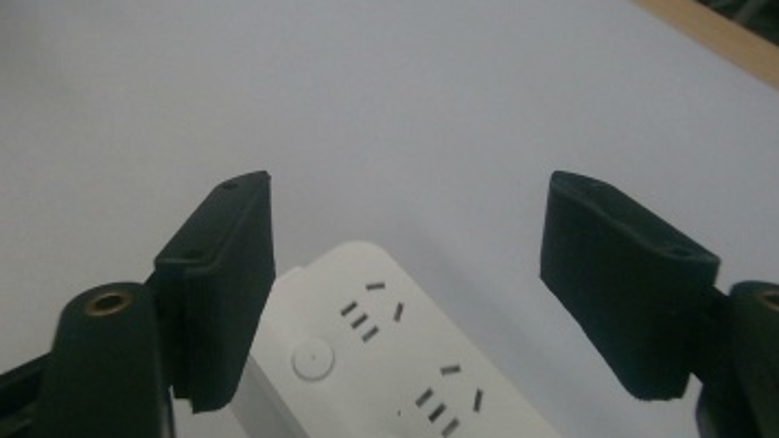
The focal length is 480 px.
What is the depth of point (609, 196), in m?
0.089
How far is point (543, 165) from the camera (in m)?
0.283
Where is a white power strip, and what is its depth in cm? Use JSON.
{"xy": [368, 366], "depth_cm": 17.2}
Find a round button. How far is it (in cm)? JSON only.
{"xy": [314, 355], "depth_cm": 17.1}
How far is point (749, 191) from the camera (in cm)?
28.8
